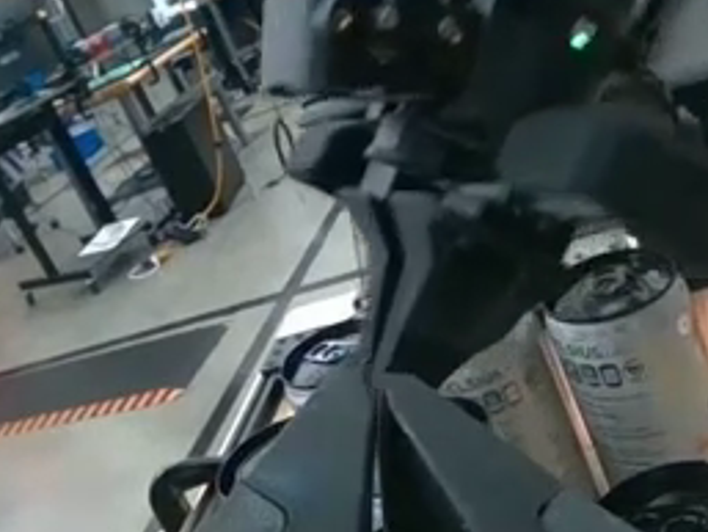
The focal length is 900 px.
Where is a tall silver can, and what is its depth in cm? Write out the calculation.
Position in the image: (623, 332)
Edge pixels: (575, 388), (701, 347)
Apparent span = sqrt((701 - 575)^2 + (388 - 347)^2) = 133 px
Physical span: about 5.0 cm
Depth = focal length * physical span / apparent span = 900 * 5.0 / 133 = 33.8 cm
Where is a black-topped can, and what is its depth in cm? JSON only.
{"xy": [703, 505], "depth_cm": 31.0}
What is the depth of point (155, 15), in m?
5.06
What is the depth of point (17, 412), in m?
3.45
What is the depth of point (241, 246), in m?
4.07
